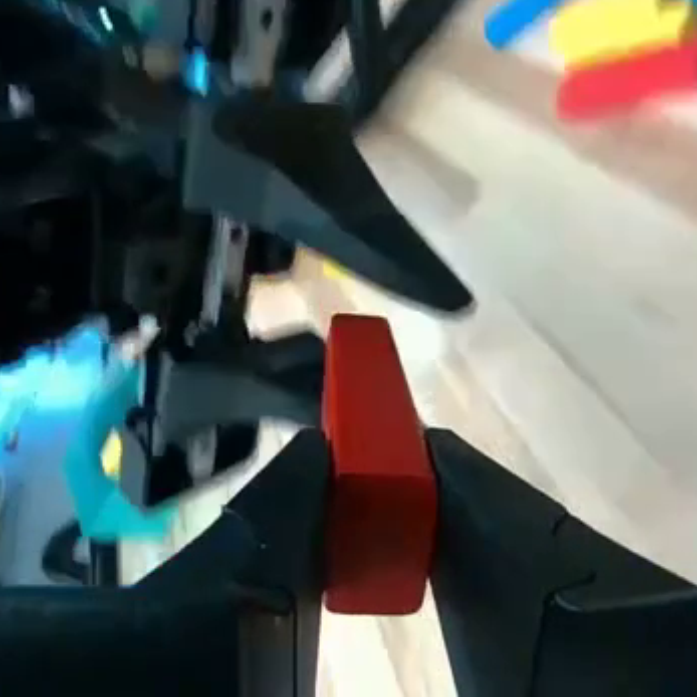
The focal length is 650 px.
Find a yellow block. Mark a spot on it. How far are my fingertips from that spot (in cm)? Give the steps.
Where the fingertips would meet: pixel (373, 455), depth ≈ 11.0 cm
Yellow block: pixel (631, 21), depth ≈ 38.8 cm
Ahead = object depth - fingertip depth = 38.8 - 11.0 = 27.8 cm
Right of the fingertips ≈ 18.2 cm
Down from the fingertips ≈ -21.2 cm
Straight-line distance = sqrt(ahead^2 + right^2 + down^2) = sqrt(27.8^2 + 18.2^2 + (-21.2)^2) = 39.4 cm
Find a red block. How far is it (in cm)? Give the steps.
Location: (380, 517)
Edge pixels: (334, 465), (430, 465)
Size in the image = 430 - 334 = 96 px
Physical size ≈ 1.4 cm
Depth = focal length * physical size / size in the image = 650 * 1.4 / 96 = 9.5 cm
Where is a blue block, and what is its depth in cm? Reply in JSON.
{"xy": [505, 17], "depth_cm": 49.8}
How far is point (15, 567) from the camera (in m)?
3.418
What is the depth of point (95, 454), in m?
0.681
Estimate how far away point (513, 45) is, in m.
0.497
